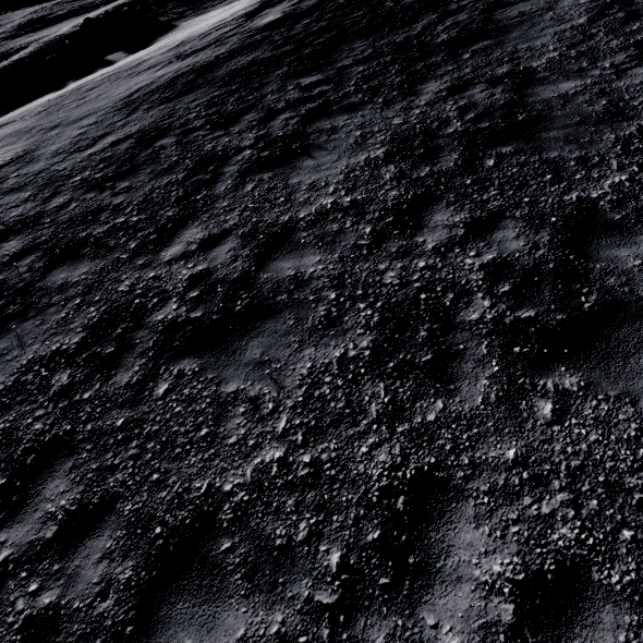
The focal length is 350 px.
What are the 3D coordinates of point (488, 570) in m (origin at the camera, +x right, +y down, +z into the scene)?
(1.28, 1.91, 2.61)

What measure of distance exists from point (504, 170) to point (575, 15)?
228 inches

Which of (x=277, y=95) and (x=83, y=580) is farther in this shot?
(x=277, y=95)

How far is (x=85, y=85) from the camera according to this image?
15162mm

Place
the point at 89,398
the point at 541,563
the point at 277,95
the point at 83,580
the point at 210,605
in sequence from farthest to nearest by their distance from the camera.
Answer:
the point at 277,95 > the point at 89,398 > the point at 83,580 > the point at 210,605 > the point at 541,563

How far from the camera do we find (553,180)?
16.5ft

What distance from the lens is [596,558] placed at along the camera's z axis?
252 cm

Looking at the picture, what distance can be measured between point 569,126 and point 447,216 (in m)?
2.83

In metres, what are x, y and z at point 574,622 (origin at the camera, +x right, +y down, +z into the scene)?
(1.76, 2.10, 2.35)

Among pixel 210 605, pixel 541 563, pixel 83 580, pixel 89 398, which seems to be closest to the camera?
pixel 541 563

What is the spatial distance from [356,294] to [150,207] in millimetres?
4904

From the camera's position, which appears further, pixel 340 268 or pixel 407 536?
pixel 340 268

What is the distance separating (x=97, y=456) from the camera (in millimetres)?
3893

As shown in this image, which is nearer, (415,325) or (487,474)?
(487,474)

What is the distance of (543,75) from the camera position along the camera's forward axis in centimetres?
670

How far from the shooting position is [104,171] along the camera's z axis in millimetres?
8375

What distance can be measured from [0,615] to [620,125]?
32.0 feet

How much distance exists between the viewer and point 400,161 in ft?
19.9

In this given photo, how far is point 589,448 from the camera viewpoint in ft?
9.69

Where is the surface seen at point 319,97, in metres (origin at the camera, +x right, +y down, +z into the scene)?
(-0.03, -5.21, 8.23)

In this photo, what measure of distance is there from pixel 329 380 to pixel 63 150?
10.8 m

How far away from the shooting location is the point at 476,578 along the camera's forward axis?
2.60 metres

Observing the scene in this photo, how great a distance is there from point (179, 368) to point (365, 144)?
5.22 meters
